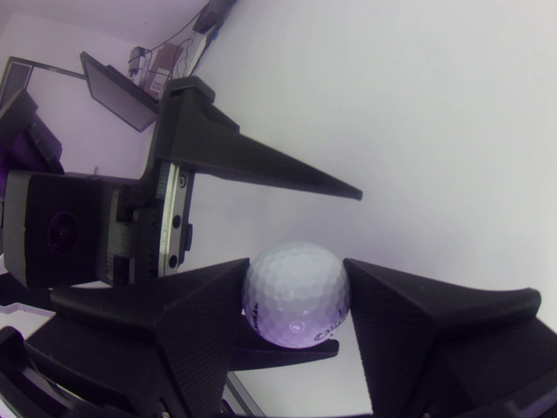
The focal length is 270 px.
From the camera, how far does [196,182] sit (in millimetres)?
558

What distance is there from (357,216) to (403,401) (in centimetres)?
18.4

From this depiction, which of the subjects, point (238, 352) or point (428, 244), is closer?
point (238, 352)

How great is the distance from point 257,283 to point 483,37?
264mm

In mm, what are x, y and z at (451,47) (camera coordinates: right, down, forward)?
(155, -147, 170)

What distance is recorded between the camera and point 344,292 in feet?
0.381

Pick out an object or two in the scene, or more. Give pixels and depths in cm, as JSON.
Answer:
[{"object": "white golf ball", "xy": [295, 292], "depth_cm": 10.9}]

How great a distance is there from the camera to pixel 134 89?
0.711 meters

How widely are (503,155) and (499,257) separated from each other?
7.3 centimetres

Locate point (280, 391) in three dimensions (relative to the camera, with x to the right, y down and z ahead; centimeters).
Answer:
(-0.2, 22.3, 26.9)

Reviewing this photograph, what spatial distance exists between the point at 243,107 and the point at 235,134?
380 millimetres

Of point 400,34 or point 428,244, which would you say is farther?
point 400,34

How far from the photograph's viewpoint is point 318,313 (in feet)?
0.355

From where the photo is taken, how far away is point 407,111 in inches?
8.05

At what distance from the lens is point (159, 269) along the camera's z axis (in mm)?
121

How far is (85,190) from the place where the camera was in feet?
0.305

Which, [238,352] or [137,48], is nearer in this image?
[238,352]

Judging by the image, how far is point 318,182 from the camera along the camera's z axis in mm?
101
